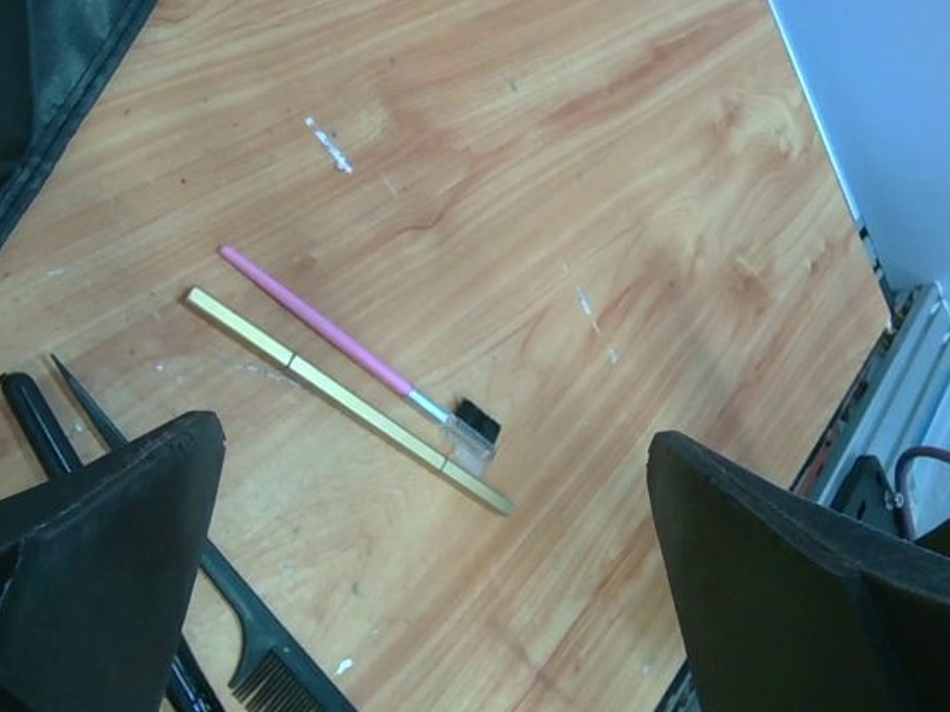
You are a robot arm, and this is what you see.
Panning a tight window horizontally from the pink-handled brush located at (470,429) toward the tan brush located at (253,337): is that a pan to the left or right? Left
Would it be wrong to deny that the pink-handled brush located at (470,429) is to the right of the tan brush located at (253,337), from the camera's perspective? Yes
